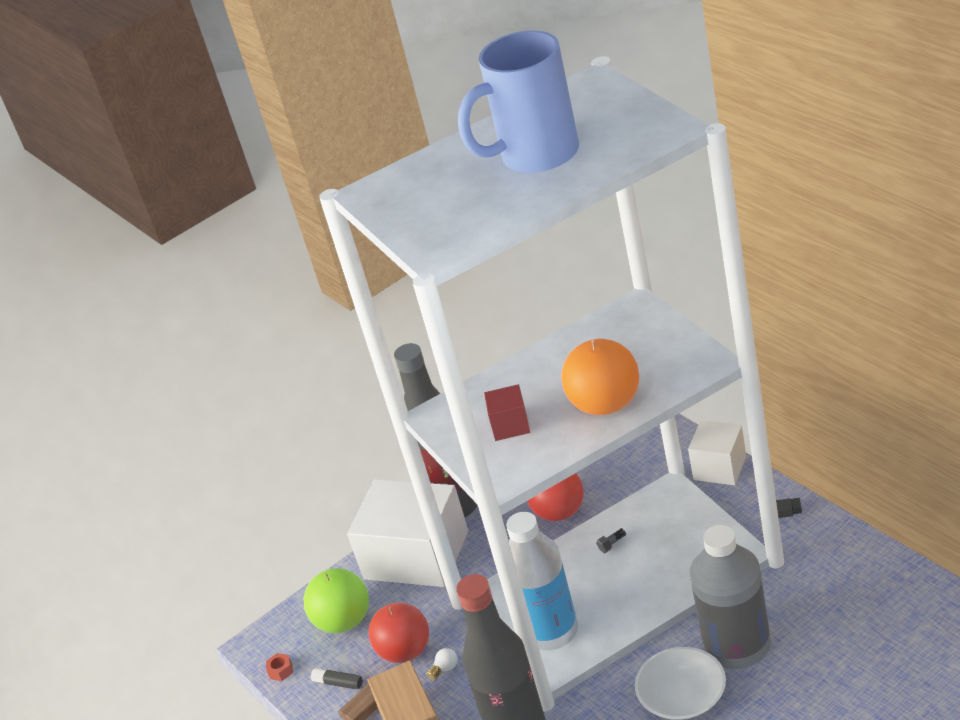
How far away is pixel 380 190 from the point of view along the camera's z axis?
143.8cm

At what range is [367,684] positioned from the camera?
5.589 ft

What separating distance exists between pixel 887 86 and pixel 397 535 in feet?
2.334

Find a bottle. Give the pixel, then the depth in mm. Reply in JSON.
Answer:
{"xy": [542, 582], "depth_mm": 1629}

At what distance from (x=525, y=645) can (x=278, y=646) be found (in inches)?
13.34

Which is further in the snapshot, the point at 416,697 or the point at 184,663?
the point at 184,663

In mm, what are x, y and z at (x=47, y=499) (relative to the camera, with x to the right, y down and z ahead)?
(-876, 283, 3312)

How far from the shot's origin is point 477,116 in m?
4.134

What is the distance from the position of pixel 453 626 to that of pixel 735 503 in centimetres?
34.1

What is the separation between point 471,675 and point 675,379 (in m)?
0.341

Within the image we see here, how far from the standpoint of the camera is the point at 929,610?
1.641 meters

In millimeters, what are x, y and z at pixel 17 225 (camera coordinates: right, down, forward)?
(-1187, -345, 4196)

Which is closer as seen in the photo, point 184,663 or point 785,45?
point 785,45

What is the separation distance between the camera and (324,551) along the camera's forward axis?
302.4cm

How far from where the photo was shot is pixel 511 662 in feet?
4.961

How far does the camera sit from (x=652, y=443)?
1.916 meters

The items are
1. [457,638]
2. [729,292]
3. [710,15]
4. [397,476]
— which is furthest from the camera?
[397,476]

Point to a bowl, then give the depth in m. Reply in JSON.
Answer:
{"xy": [680, 683], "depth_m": 1.631}

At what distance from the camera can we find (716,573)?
1.569 metres
